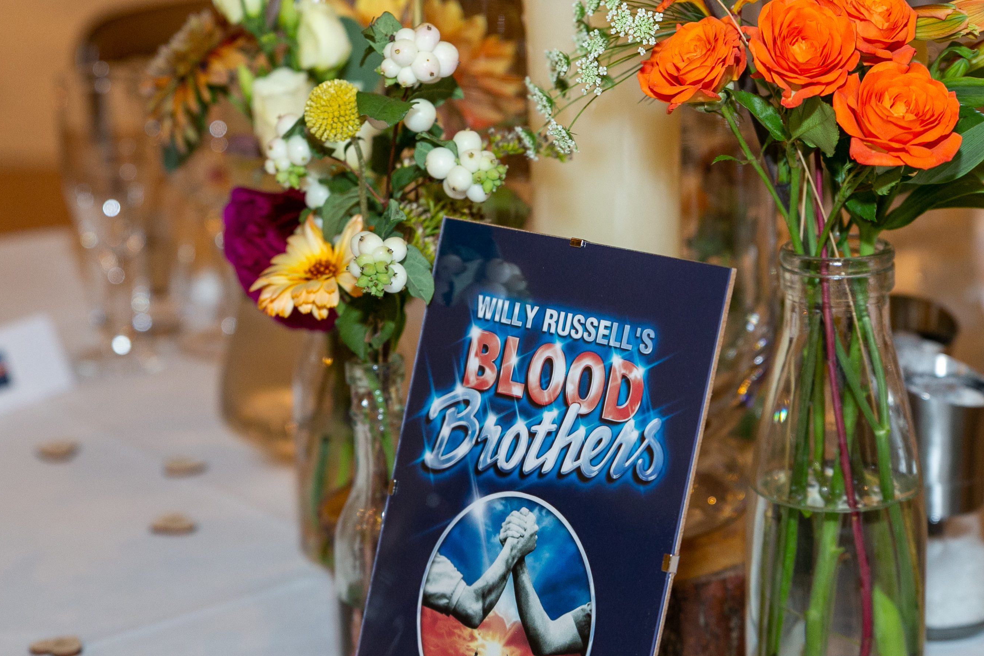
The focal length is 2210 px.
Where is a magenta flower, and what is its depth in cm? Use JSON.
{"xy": [264, 241], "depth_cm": 86.7}
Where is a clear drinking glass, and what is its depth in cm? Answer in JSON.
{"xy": [112, 207], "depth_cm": 129.3}
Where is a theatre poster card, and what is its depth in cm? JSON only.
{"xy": [539, 507], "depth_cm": 78.3}
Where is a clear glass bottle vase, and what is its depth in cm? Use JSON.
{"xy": [834, 526], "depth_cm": 81.5}
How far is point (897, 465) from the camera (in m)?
0.818
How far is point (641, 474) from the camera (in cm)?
76.5
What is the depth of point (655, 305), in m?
0.765
